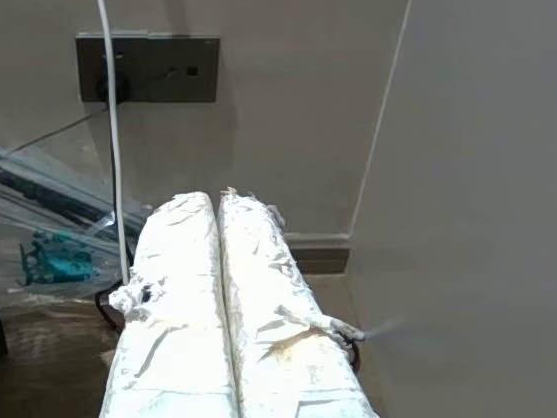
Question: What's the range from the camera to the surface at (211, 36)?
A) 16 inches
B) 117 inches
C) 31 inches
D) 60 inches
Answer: C)

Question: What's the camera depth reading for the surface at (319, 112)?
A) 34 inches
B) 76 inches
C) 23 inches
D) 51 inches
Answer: A)

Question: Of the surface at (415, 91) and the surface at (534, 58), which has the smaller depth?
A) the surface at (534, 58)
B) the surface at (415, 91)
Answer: A)

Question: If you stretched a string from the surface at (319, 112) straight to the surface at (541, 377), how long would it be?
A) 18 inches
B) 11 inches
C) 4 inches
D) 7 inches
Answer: A)

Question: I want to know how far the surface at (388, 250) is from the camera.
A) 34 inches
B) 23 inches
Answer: A)

